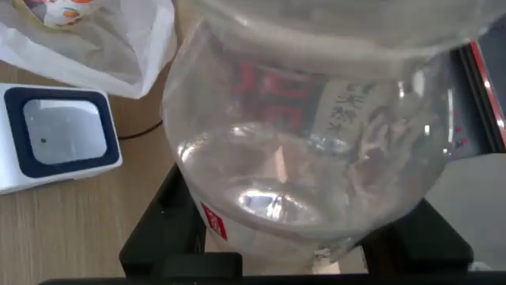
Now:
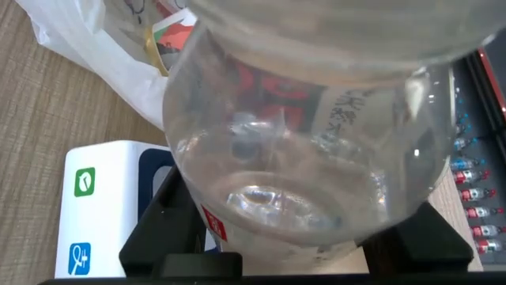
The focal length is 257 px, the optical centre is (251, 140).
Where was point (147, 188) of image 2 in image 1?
[24, 115]
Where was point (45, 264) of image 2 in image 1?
out of view
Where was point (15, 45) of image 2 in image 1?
out of view
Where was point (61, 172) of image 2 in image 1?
out of view
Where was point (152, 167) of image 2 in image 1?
[27, 100]
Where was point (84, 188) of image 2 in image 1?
out of view
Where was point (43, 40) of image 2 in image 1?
out of view
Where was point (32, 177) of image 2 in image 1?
out of view
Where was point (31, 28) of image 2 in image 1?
out of view
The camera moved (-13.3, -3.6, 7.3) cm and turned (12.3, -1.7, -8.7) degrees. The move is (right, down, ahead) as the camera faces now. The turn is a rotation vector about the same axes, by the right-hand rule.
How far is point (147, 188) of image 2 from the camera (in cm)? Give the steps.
Same point in image 1: (24, 115)
Lens distortion: small
Corrected for the turn = (24, 115) rotated by (-12.3, 1.7, 8.7) degrees = (42, 138)
Disparity in x = 42 − 147 = -105 px
Pixels from centre = 42 − 251 = -209 px
Depth = (focal length × move right − pixels from centre × move ahead) / disparity = (257 × (-13.3) − (-209) × 7.3) / (-105) = (-3418.1 − (-1525.7)) / (-105) = -1892.4 / (-105) = 18.0 cm
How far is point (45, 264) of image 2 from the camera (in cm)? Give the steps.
Same point in image 1: out of view, so can't triangulate
Estimated depth ≈ 16.2 cm
